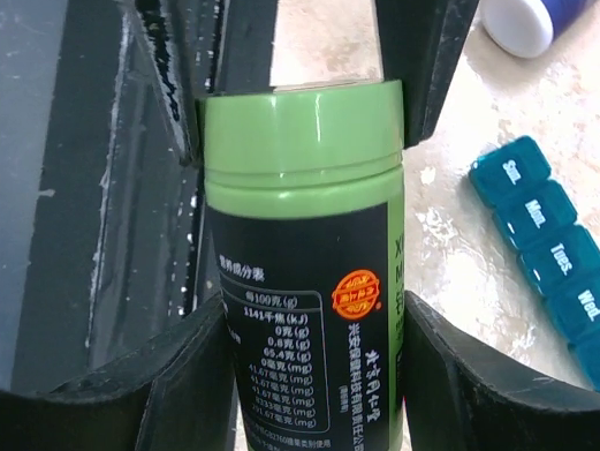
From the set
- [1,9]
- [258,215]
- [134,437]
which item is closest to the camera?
[134,437]

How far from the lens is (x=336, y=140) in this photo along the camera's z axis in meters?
0.090

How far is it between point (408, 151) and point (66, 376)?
0.865 ft

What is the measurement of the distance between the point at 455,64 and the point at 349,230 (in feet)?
0.147

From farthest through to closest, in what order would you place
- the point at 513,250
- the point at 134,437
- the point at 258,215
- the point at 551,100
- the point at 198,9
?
the point at 198,9
the point at 551,100
the point at 513,250
the point at 258,215
the point at 134,437

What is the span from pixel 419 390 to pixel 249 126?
76 mm

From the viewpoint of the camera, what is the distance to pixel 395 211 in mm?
104

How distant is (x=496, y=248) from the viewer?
0.269 meters

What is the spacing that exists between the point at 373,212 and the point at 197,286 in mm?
222

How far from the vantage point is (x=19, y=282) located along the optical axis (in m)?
0.310

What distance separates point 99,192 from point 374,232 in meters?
0.259

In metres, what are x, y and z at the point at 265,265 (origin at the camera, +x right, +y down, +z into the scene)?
(-0.008, 0.009, 0.100)

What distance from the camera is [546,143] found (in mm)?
272

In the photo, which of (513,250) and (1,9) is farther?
(1,9)

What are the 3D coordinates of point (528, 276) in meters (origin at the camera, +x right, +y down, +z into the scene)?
(0.128, 0.028, 0.245)

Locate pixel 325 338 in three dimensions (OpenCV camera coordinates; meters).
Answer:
(0.006, 0.026, 0.103)

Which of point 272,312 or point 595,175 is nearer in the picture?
point 272,312

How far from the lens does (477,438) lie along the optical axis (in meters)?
0.070

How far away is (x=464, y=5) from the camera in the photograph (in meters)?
0.092

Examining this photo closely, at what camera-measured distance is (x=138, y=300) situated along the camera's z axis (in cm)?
29.7

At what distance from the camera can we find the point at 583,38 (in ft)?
0.909

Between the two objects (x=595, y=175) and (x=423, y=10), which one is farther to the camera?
(x=595, y=175)

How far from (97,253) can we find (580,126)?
0.318 metres
